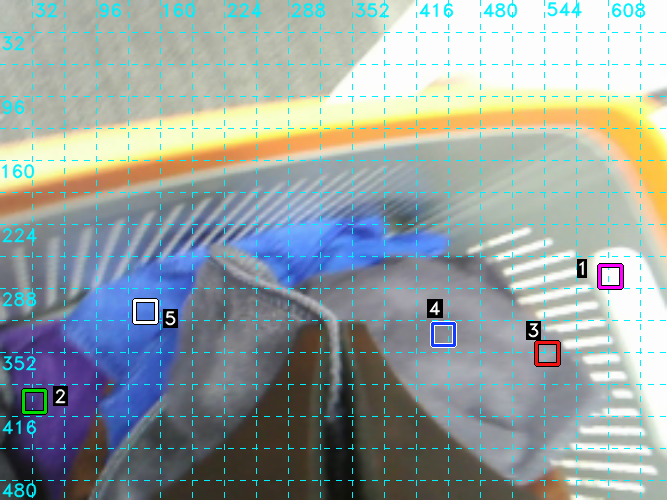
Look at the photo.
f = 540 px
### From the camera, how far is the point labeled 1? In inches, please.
11.9 inches

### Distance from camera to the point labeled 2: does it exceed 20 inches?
no

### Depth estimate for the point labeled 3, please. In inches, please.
11.2 inches

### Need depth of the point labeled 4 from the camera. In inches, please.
10.4 inches

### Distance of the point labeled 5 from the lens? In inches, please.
11.0 inches

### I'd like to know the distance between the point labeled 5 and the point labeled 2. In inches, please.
2.4 inches

